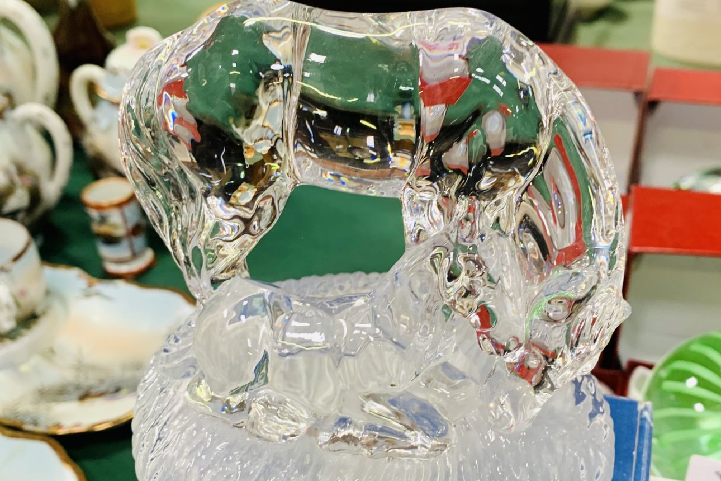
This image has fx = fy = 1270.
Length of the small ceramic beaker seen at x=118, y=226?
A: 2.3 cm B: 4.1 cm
B: 4.1 cm
